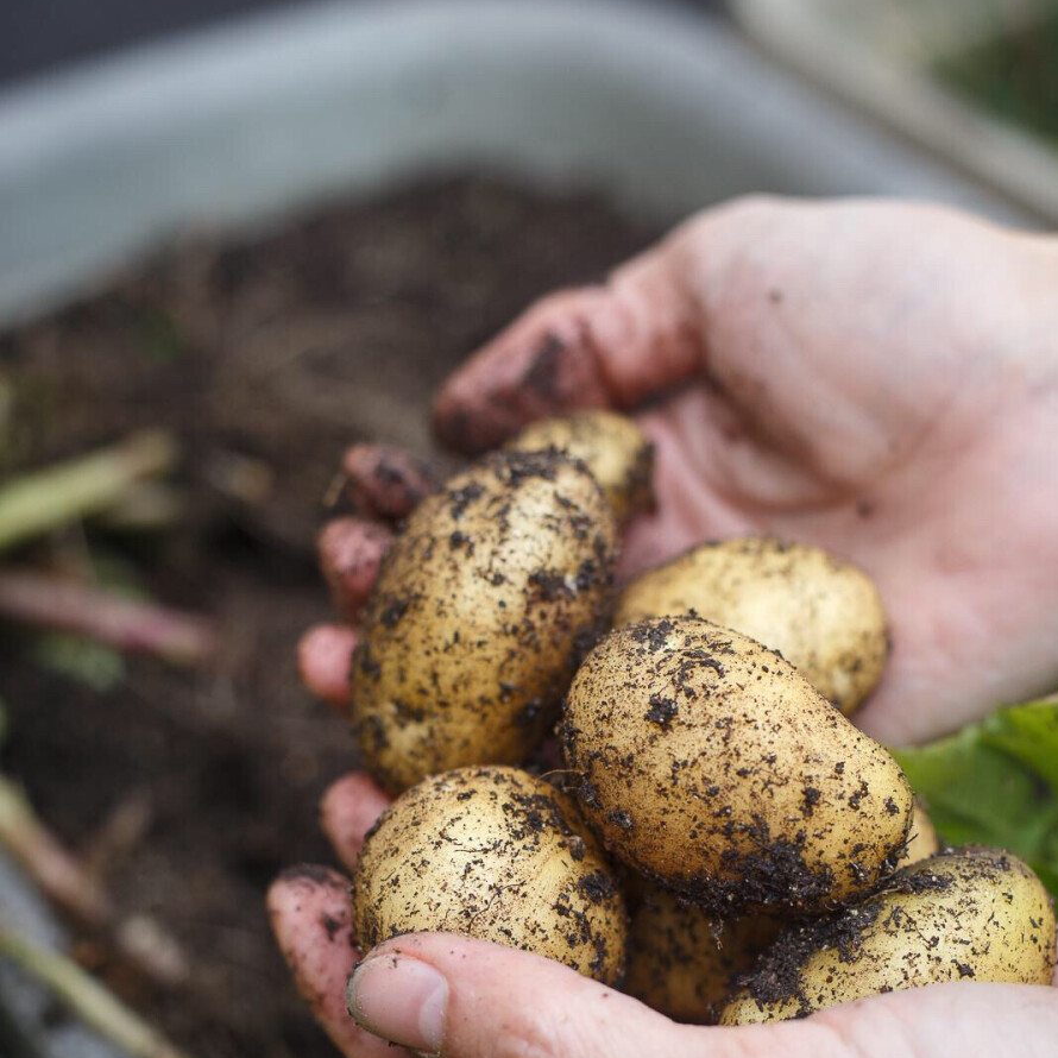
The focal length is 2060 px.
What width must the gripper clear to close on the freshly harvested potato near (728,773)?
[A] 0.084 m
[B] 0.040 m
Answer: [B]
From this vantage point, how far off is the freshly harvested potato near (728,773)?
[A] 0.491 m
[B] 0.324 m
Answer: [B]
